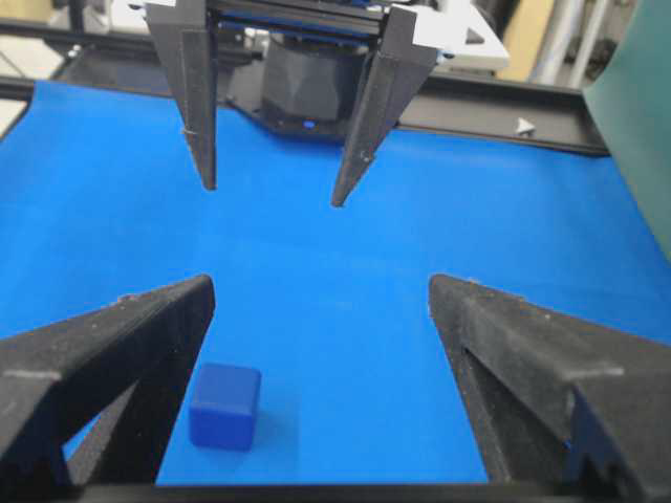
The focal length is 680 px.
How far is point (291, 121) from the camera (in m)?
0.755
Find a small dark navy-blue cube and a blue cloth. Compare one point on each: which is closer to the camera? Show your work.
Small dark navy-blue cube: at (224, 400), depth ≈ 42.0 cm
Blue cloth: at (108, 217), depth ≈ 59.9 cm
Comparison: 42.0 < 59.9
Answer: small dark navy-blue cube
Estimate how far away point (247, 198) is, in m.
0.657
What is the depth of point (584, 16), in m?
2.364
